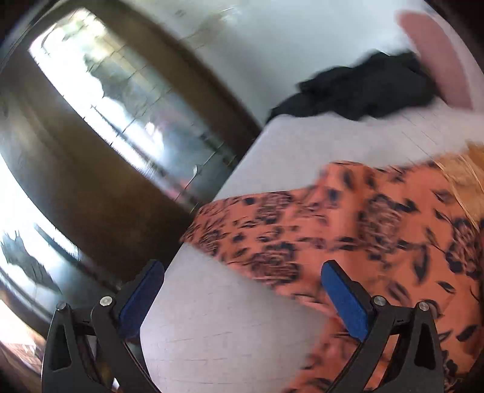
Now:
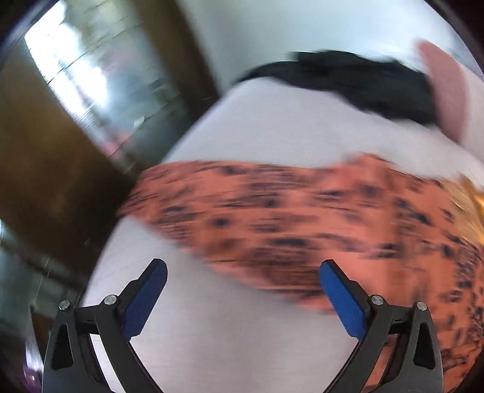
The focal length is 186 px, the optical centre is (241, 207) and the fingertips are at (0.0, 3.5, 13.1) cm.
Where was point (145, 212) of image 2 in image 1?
[194, 238]
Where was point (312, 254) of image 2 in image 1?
[294, 254]
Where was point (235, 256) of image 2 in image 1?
[243, 259]
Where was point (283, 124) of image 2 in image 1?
[290, 155]
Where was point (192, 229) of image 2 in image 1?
[219, 245]
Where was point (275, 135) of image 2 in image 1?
[283, 166]
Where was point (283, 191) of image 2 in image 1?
[280, 210]
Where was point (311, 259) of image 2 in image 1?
[293, 258]
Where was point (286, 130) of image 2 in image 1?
[291, 160]
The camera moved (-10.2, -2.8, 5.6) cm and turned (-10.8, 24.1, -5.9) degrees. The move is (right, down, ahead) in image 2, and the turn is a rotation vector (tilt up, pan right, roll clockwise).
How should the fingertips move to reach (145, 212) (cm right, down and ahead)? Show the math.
Same point in image 1: (194, 238)
Lens distortion: too large to triangulate
Depth by eye ≈ 25.8 cm
Right of the camera ≈ -14.7 cm
Down from the camera ≈ 0.8 cm
Offset = (right, down, depth) − fingertips = (-14.7, 0.8, 25.8) − (0.0, 3.5, 13.1) = (-14.7, -2.7, 12.7) cm
Between the fingers? no
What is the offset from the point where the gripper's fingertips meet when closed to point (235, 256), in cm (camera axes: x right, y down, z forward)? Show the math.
Same point in image 1: (243, 259)
Lens distortion: small
With the camera's turn undone = (243, 259) rotated by (10.8, -24.1, 5.9) degrees = (157, 221)
Parallax in x = 157 − 235 = -78 px
Pixels from centre = 157 − 241 = -84 px
Depth = (focal length × move right − pixels from centre × move ahead) ÷ parallax = (186 × (-10.2) − (-84) × 5.6) ÷ (-78) = (-1897.2 − (-470.4)) ÷ (-78) = -1426.8 ÷ (-78) = 18.3 cm
Right of the camera = (x − centre x) × depth ÷ focal length = (235 − 241) × 18.3 ÷ 186 = -0.6 cm
Down from the camera = (y − centre y) × depth ÷ focal length = (256 − 207) × 18.3 ÷ 186 = 4.8 cm
Offset = (right, down, depth) − fingertips = (-0.6, 4.8, 18.3) − (0.0, 3.5, 13.1) = (-0.6, 1.3, 5.2) cm
Between the fingers? no
